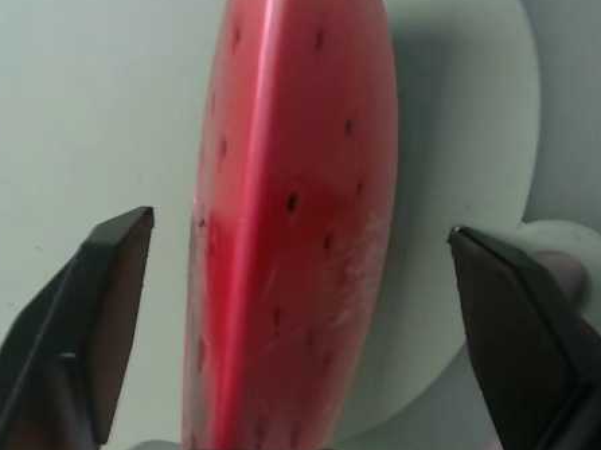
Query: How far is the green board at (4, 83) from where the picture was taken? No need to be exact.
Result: about 14 cm
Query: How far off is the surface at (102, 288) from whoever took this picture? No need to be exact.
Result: about 9 cm
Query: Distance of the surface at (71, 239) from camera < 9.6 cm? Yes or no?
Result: no
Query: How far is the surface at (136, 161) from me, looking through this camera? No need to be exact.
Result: about 14 cm
